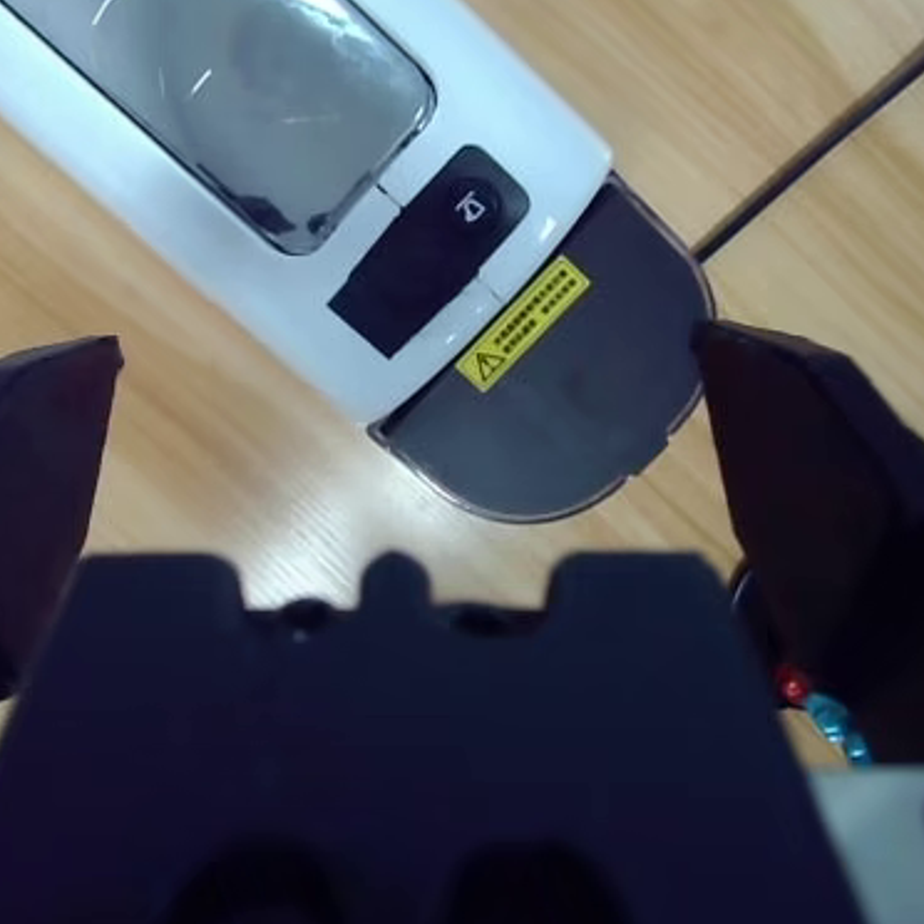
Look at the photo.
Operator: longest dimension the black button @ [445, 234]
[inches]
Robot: Roughly 1.9 inches.
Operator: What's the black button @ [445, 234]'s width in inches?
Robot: It's about 0.8 inches across.
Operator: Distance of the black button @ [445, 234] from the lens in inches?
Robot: Roughly 6.3 inches from the viewpoint.
